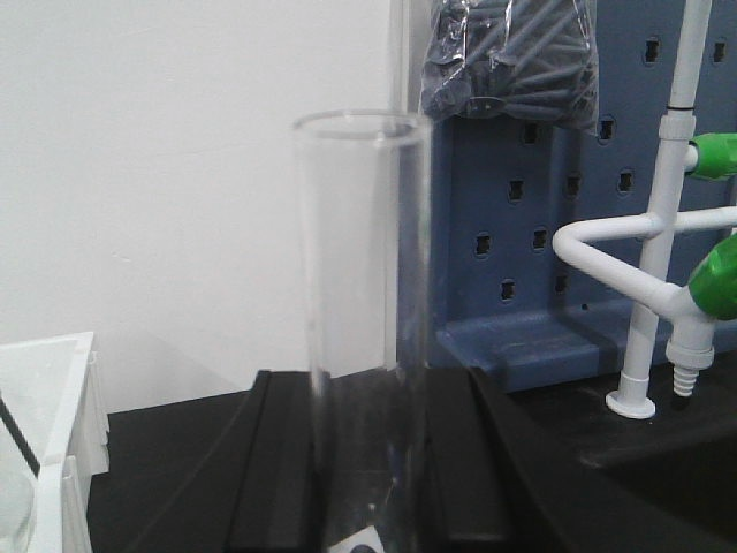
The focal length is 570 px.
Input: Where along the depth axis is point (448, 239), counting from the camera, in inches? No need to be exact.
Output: Looks like 23 in.
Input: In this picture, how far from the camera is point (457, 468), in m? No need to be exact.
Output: Estimated at 0.08 m.
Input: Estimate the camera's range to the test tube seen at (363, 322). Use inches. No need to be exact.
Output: 4 in, roughly.
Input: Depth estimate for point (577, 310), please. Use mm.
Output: Depth: 666 mm.
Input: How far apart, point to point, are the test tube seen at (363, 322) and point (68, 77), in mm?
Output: The distance is about 475 mm.
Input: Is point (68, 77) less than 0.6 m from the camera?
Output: Yes
